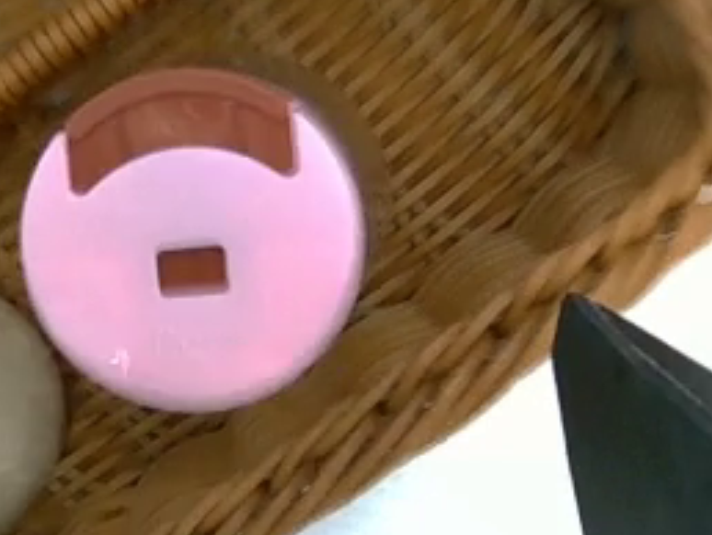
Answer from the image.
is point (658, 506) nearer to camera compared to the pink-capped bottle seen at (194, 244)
yes
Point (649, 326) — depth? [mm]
I'd estimate 271 mm.
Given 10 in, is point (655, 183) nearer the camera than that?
yes
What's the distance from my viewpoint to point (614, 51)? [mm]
245 mm from the camera.
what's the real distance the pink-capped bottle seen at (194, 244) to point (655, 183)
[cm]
Just about 9.9 cm.
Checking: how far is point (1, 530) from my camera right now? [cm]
It's about 24.7 cm away.
